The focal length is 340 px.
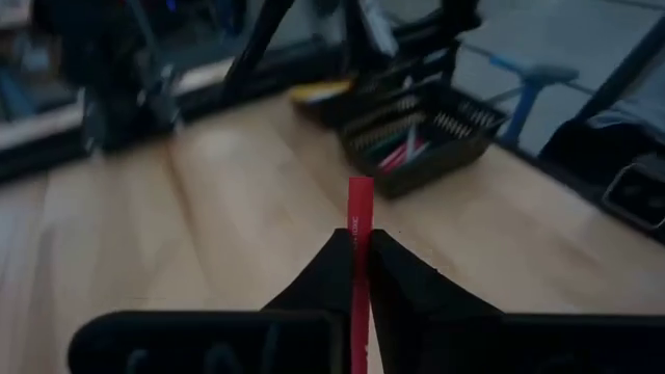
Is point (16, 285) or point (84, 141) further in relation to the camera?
point (84, 141)

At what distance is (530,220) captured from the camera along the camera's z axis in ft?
0.991

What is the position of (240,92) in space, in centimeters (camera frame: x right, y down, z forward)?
(-13.9, -14.4, 49.6)

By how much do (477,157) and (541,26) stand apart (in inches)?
117.58

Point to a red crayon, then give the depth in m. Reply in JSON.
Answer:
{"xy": [360, 224], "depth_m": 0.100}

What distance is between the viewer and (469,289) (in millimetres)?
259

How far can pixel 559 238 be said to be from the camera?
0.285m

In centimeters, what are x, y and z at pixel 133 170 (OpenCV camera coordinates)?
(-24.5, -2.4, 40.7)

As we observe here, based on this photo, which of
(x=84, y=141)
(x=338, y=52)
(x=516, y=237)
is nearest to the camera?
(x=516, y=237)

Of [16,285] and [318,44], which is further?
[318,44]

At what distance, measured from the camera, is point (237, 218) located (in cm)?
33.5

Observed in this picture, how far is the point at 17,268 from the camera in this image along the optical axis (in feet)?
1.018

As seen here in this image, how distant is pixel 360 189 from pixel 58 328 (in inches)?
11.71

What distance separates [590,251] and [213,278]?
31.5 cm

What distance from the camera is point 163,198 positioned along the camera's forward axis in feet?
1.196

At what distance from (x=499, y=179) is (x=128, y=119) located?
45.2 centimetres

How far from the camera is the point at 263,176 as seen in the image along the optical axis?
37.9 centimetres

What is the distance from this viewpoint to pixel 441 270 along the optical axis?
27.3cm
